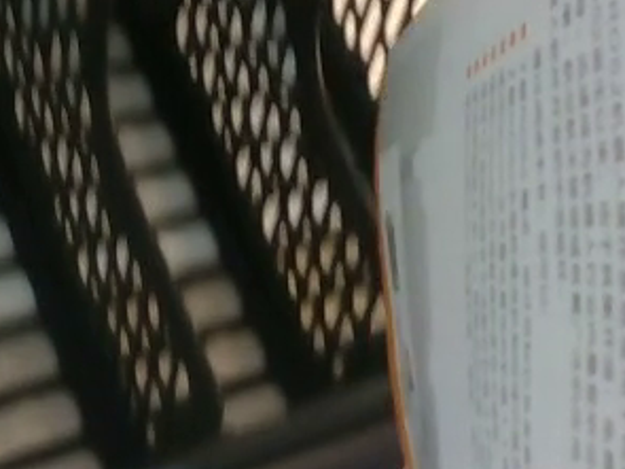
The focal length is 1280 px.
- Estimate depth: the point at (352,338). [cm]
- 54.0 cm
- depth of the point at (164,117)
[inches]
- 23.0 in
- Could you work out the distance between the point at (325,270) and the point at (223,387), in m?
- 0.066 m
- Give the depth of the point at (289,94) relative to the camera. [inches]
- 22.1 in
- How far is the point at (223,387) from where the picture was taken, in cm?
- 53.2 cm
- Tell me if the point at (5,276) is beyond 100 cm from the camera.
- no
